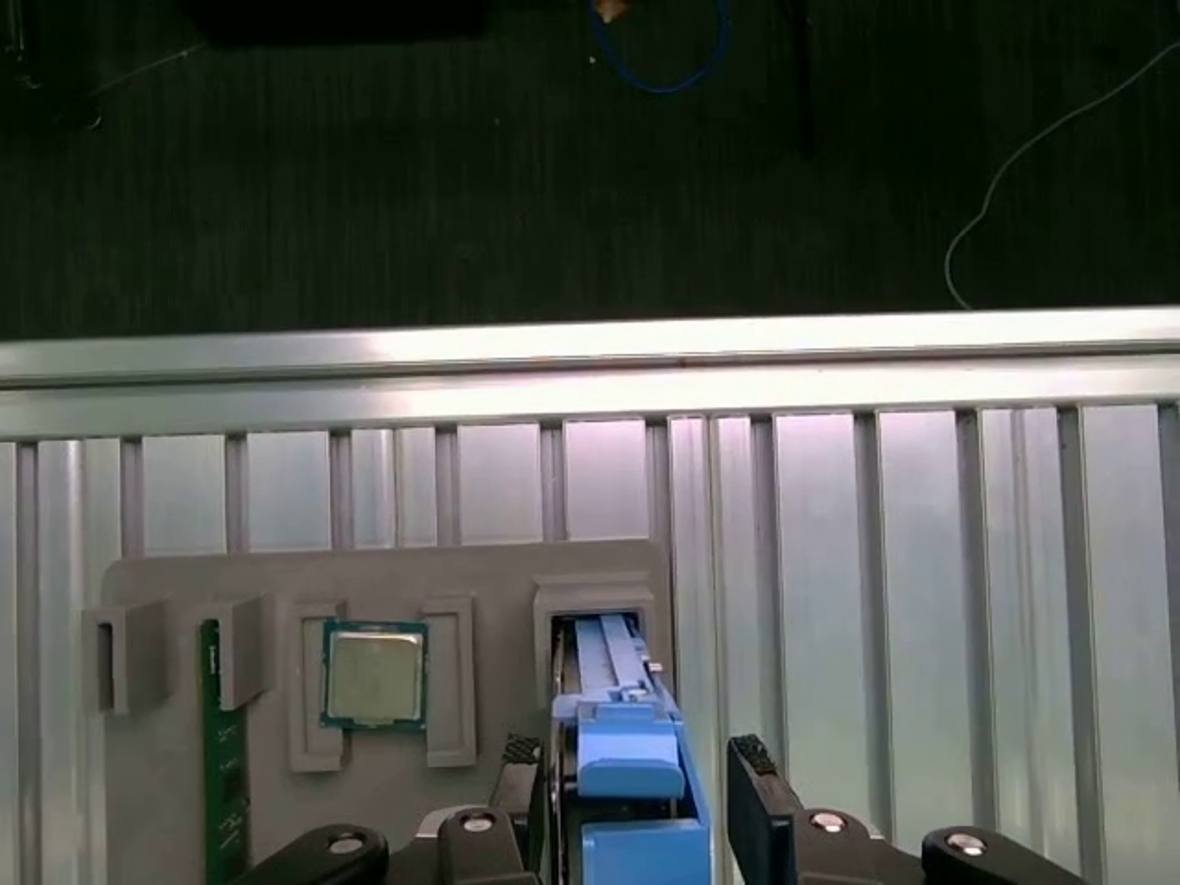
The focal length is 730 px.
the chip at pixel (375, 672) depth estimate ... 10 inches
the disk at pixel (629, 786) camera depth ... 5 inches
